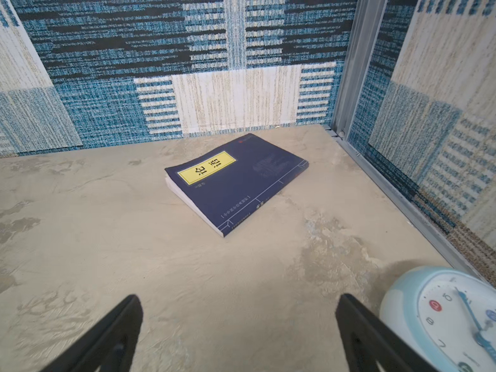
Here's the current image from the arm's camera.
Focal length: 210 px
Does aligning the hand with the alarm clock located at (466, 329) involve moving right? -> yes
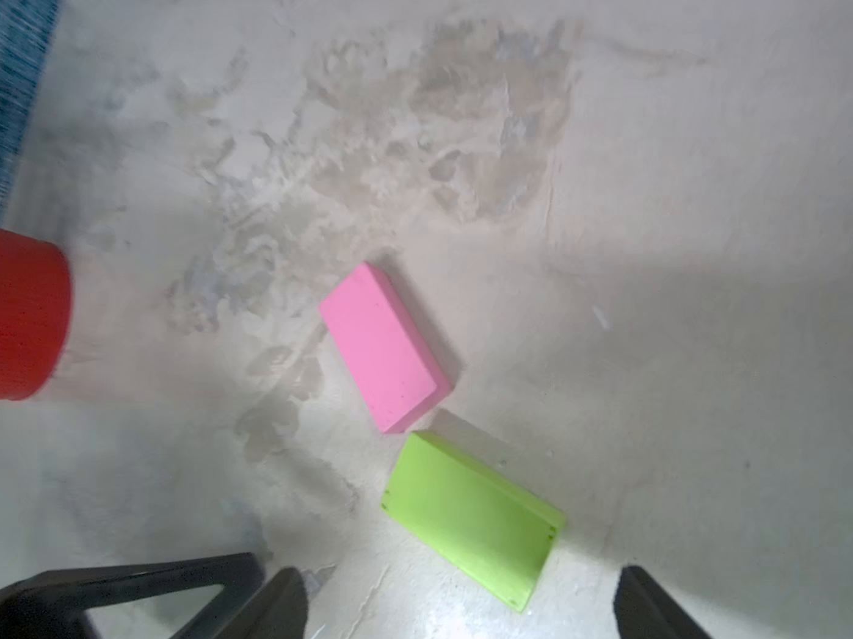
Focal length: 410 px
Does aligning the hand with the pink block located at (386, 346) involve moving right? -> no
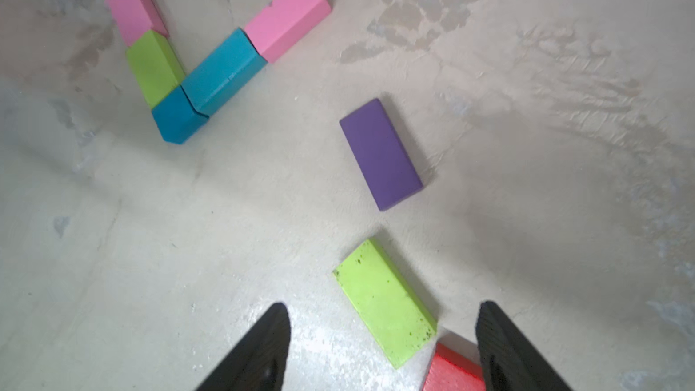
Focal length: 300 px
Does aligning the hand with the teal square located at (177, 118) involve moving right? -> no
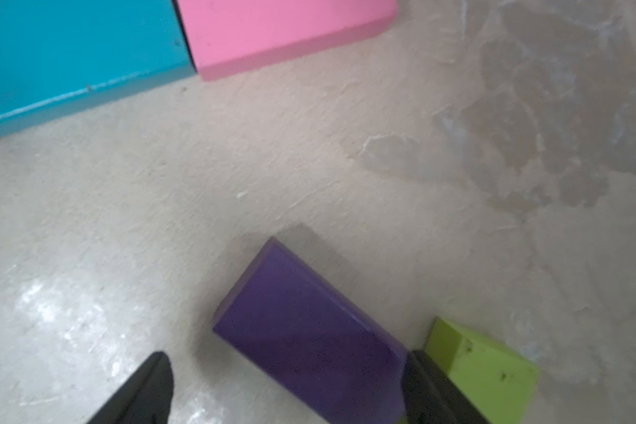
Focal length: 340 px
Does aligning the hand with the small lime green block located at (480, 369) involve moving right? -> yes
